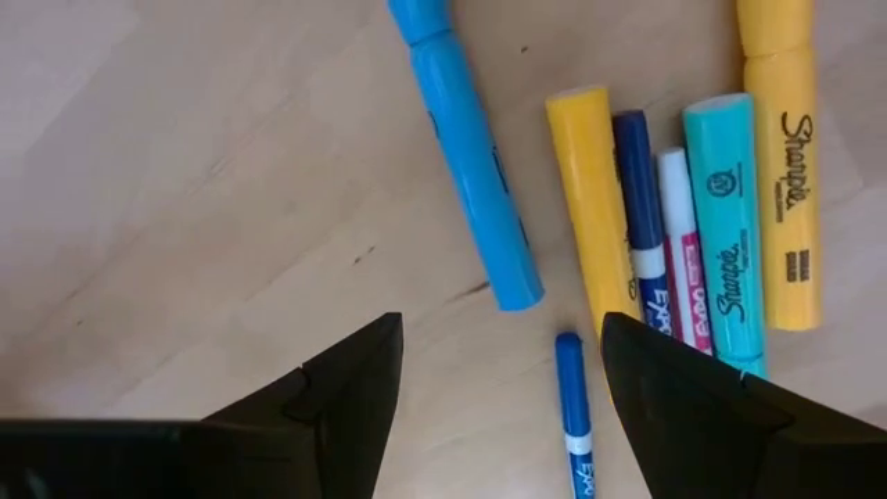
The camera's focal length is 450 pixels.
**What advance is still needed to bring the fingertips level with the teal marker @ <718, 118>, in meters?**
roughly 0.042 m

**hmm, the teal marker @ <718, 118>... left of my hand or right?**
right

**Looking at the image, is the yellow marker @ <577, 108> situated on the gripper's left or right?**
right

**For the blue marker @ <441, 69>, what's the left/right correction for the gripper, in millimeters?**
12 mm left

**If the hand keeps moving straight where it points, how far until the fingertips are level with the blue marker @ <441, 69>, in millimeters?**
roughly 46 mm

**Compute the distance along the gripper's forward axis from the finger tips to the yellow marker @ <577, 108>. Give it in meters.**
roughly 0.042 m

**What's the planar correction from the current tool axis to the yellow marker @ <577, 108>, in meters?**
0.028 m right; 0.051 m up

